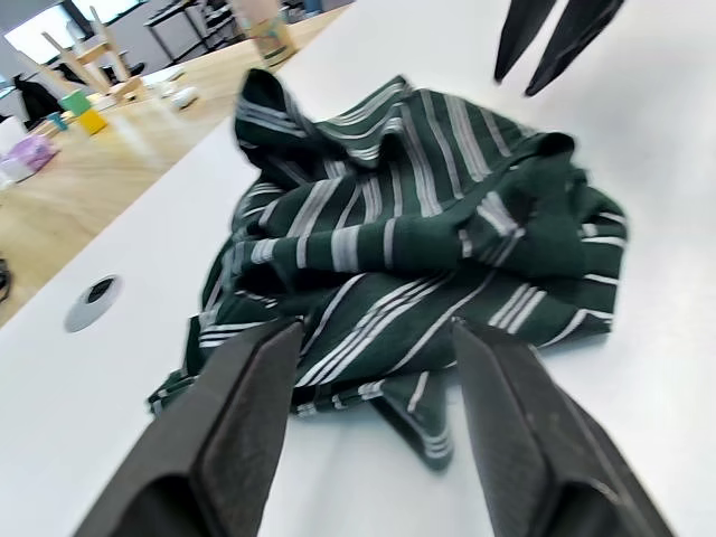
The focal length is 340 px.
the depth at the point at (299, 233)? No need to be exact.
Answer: about 20cm
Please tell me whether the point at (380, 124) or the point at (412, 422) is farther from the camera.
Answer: the point at (380, 124)
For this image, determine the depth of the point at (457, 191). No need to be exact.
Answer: about 19cm
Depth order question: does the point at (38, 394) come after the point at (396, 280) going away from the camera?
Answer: yes
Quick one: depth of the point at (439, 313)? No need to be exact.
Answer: about 14cm
